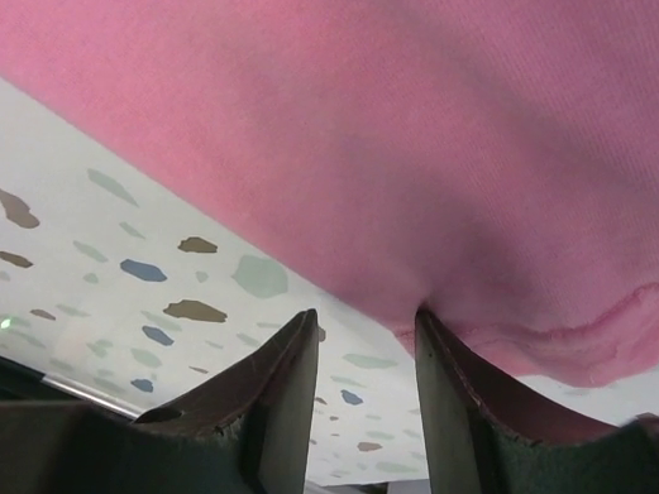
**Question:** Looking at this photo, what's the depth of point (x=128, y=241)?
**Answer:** 15.9 centimetres.

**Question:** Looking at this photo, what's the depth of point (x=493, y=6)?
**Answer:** 7.4 centimetres.

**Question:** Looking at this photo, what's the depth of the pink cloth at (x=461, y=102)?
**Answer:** 9.0 centimetres.

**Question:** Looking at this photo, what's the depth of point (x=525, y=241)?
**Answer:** 11.1 centimetres.

